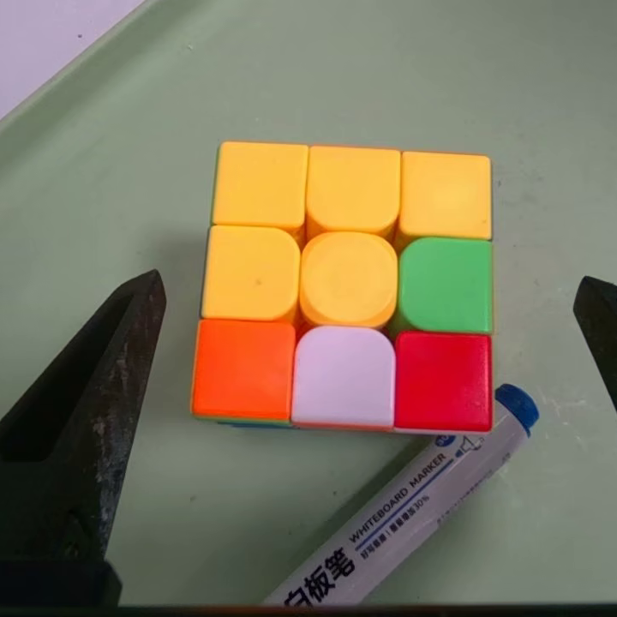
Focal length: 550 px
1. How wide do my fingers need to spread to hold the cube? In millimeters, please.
19 mm.
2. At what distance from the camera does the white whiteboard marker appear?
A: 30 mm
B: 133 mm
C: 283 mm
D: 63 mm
B
